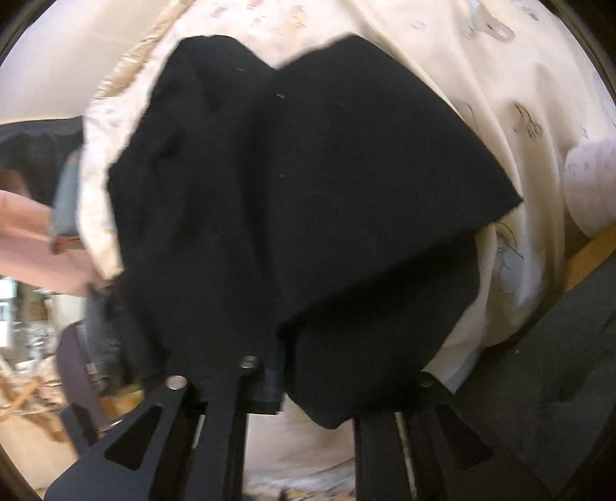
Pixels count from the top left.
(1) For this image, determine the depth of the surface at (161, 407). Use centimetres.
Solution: 4.9 cm
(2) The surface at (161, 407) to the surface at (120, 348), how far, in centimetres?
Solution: 54.4 cm
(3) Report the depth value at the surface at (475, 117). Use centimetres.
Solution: 10.5 cm
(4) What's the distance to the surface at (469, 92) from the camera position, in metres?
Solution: 0.103 m
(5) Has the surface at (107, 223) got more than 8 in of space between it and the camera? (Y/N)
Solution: Y
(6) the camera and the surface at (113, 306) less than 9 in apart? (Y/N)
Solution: N
